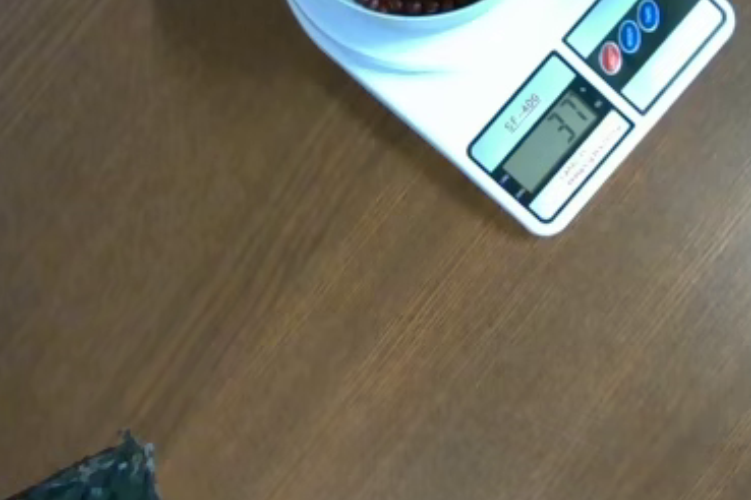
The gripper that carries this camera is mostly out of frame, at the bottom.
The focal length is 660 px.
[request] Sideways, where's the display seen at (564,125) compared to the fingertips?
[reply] Right: 4.5 centimetres
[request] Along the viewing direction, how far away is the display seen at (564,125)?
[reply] ~32.9 centimetres
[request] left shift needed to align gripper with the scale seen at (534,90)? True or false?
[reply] False
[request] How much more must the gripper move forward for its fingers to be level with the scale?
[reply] ~25.9 centimetres
